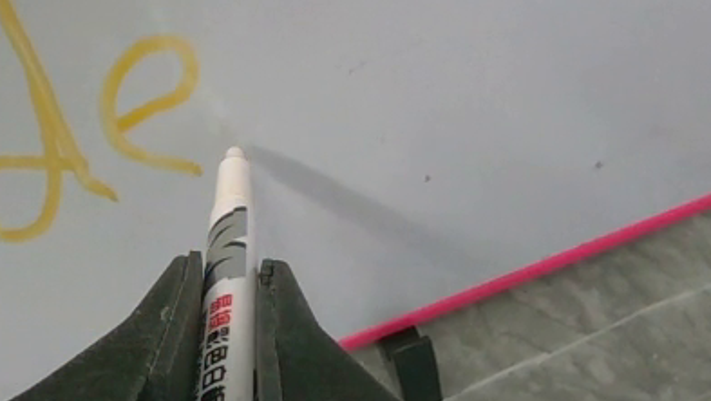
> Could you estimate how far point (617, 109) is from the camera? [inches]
9in.
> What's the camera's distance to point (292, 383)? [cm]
9cm.
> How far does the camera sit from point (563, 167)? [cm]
23cm.
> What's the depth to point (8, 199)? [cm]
18cm.
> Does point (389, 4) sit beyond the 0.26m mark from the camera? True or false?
False.
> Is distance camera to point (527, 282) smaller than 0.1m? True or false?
False.
